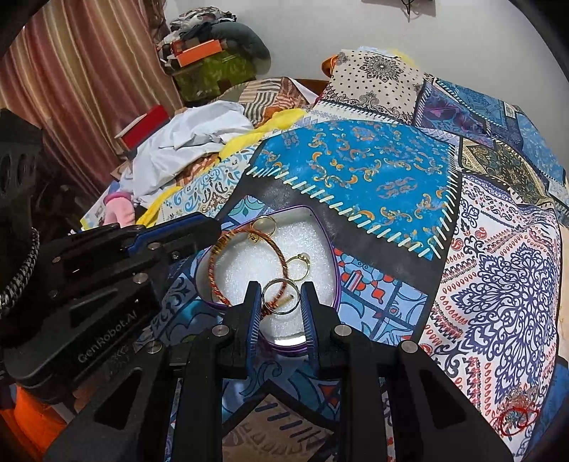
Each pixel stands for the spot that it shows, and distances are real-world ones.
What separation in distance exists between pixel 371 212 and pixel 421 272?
0.070 metres

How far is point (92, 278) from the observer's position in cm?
7.1

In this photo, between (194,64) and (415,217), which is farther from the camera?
(194,64)

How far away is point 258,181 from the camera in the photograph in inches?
8.71

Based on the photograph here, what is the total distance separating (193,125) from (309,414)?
793 millimetres

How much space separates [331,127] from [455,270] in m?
0.207

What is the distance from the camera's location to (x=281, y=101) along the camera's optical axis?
29.99 inches

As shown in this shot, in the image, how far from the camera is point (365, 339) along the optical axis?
0.233 ft

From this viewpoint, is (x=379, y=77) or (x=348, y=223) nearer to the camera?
(x=348, y=223)

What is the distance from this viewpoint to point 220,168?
9.89 inches

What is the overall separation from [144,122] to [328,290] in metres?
1.102

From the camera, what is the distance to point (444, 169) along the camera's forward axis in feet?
0.636

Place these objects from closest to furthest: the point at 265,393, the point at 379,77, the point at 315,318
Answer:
the point at 315,318 < the point at 265,393 < the point at 379,77

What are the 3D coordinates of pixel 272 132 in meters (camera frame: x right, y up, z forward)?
(-0.009, 0.186, 0.368)

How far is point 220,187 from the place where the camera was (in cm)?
24.9

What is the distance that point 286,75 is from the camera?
1.281m

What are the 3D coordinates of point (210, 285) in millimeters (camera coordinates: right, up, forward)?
(-46, -34, 142)

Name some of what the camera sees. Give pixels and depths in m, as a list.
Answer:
- heart-shaped box (319, 229): 0.150 m
